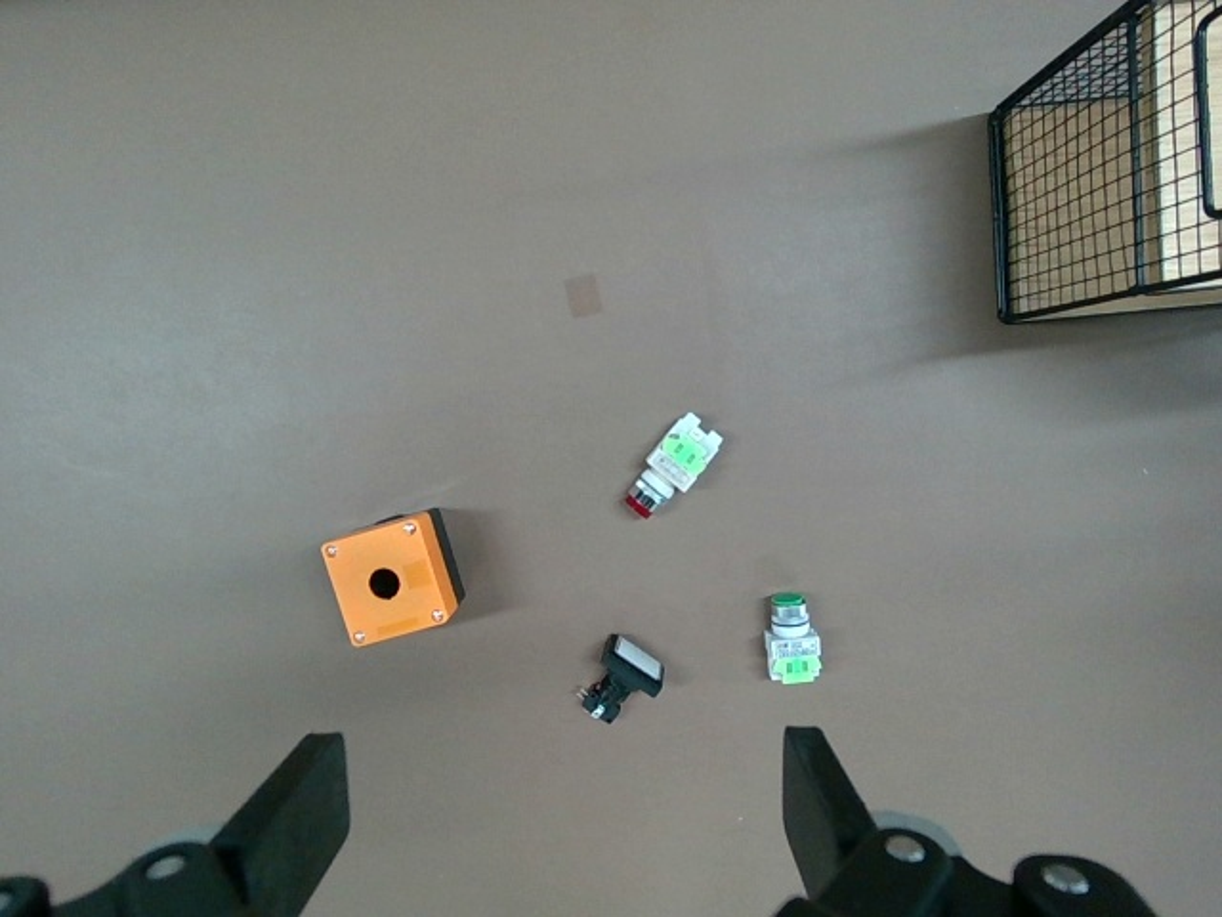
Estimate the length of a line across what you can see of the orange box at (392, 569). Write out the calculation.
True size ≈ 7.9 cm
Edges: (378, 524), (413, 631)
Apparent size = √((413 − 378)² + (631 − 524)²) = 113 px
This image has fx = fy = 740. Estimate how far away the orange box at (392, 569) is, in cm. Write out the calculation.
Depth = focal length × true size ÷ apparent size = 740 × 7.9 ÷ 113 = 51.7 cm
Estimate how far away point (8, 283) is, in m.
0.555
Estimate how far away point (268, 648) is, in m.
0.582
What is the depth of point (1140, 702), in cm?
58.7
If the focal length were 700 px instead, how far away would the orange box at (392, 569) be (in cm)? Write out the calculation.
Depth = focal length × true size ÷ apparent size = 700 × 7.9 ÷ 113 = 48.9 cm
